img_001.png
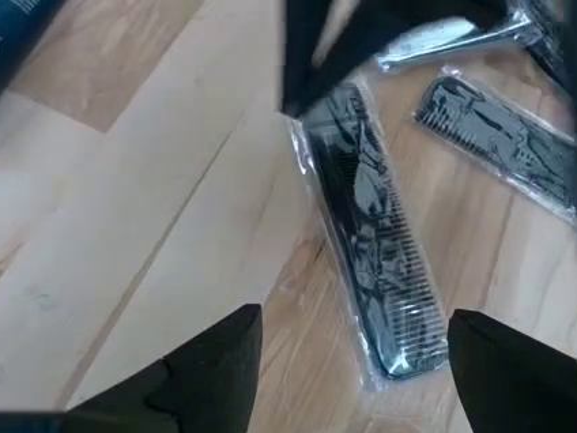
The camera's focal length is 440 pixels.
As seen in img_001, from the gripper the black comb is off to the right.
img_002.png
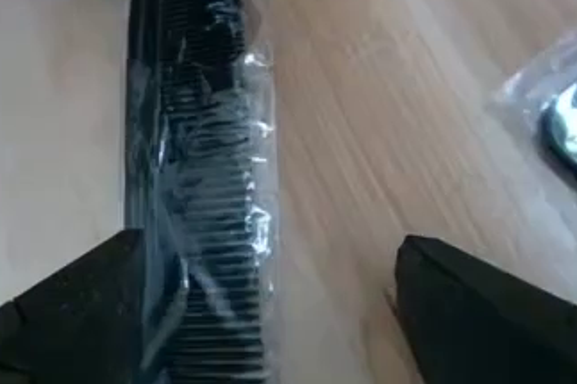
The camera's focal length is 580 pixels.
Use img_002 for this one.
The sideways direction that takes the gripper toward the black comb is left.
